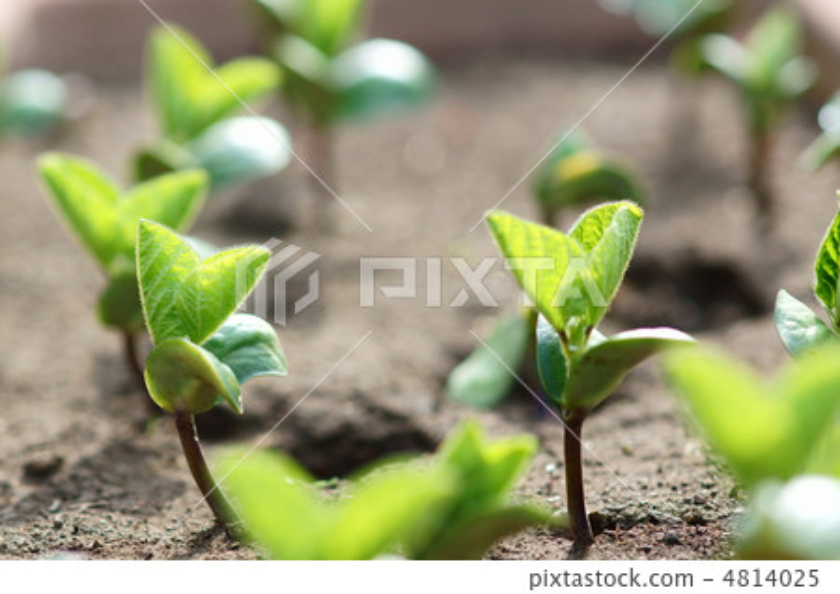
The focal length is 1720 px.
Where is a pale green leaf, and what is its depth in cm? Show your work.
Location: (191, 284)
Edge pixels: (140, 282), (252, 286)
Apparent span = √((252 − 140)² + (286 − 282)²) = 112 px
Physical span ≈ 2.2 cm
Distance = focal length × physical span / apparent span = 1720 × 2.2 / 112 = 33.8 cm
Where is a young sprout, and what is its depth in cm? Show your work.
Location: (577, 314)
Edge pixels: (577, 221), (592, 538)
Apparent span = √((592 − 577)² + (538 − 221)²) = 317 px
Physical span ≈ 6.1 cm
Distance = focal length × physical span / apparent span = 1720 × 6.1 / 317 = 33.1 cm
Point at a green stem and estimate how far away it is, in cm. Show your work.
Location: (575, 480)
Edge pixels: (572, 413), (579, 544)
Apparent span = √((579 − 572)² + (544 − 413)²) = 131 px
Physical span ≈ 2.7 cm
Distance = focal length × physical span / apparent span = 1720 × 2.7 / 131 = 35.5 cm
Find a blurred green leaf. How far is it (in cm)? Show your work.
Location: (200, 83)
Edge pixels: (150, 77), (275, 88)
Apparent span = √((275 − 150)² + (88 − 77)²) = 125 px
Physical span ≈ 3.5 cm
Distance = focal length × physical span / apparent span = 1720 × 3.5 / 125 = 48.2 cm
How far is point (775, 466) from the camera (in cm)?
28.9
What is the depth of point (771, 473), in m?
0.291
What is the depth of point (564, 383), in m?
0.338
